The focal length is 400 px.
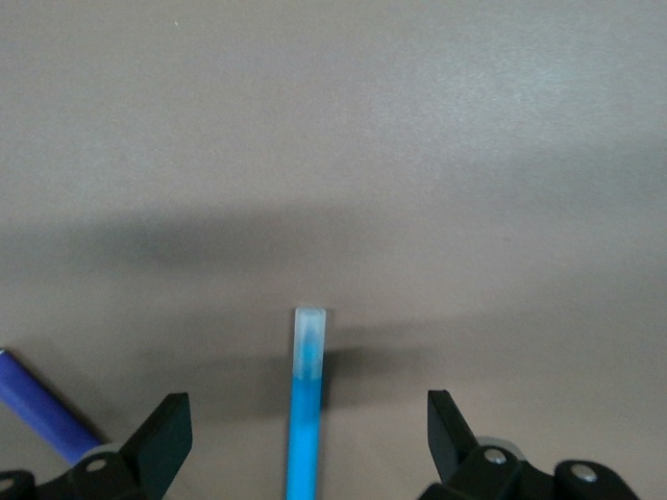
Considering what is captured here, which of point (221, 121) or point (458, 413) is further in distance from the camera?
point (221, 121)

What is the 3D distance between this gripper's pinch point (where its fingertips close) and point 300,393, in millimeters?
39

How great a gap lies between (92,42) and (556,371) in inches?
10.81

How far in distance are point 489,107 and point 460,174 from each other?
0.032 metres

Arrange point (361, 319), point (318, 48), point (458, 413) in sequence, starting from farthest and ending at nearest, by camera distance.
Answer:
point (361, 319) > point (318, 48) > point (458, 413)

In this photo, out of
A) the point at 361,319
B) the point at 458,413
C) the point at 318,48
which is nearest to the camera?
the point at 458,413

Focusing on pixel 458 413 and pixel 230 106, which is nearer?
pixel 458 413

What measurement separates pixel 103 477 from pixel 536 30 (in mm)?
226

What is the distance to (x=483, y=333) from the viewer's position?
20.4 centimetres

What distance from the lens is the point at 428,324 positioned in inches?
8.00

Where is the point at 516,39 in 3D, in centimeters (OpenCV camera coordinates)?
(8.0, -9.5, 17.8)

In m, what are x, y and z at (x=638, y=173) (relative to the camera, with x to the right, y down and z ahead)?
(0.142, -0.037, 0.188)

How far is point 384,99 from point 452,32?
41 mm

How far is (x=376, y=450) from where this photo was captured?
21.7cm

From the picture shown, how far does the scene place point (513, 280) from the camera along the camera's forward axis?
19.8 cm

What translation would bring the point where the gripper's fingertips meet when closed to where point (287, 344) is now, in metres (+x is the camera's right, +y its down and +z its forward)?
(-0.014, -0.012, 0.043)

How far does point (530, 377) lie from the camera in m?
0.208

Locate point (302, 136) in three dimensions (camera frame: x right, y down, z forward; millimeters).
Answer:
(-15, -53, 187)

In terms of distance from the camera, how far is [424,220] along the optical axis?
7.61 inches

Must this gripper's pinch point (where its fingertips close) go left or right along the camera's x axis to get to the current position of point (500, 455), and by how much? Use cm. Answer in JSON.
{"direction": "right", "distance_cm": 5.3}

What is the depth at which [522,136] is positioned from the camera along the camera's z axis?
185 millimetres

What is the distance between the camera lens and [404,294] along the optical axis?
20.0 cm

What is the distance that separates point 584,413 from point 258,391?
0.564 ft

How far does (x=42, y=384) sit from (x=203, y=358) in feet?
0.293

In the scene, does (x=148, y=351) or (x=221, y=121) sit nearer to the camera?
(x=221, y=121)

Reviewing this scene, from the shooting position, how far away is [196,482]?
223mm

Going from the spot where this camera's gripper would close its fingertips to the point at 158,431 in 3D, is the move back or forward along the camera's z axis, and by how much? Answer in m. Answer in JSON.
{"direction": "back", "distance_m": 0.041}
